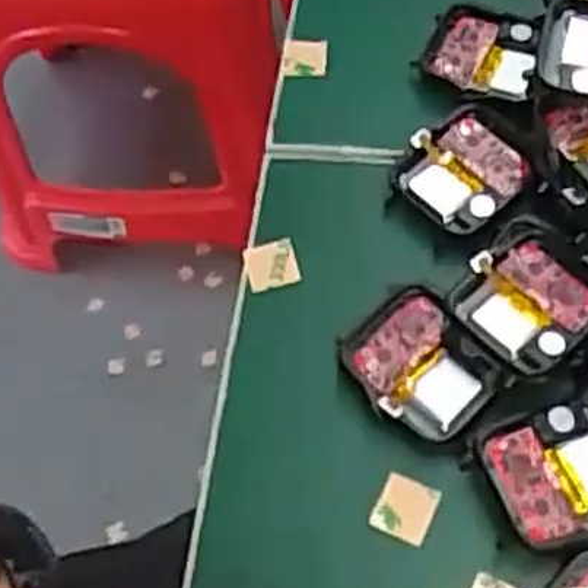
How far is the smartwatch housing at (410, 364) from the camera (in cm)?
30.5
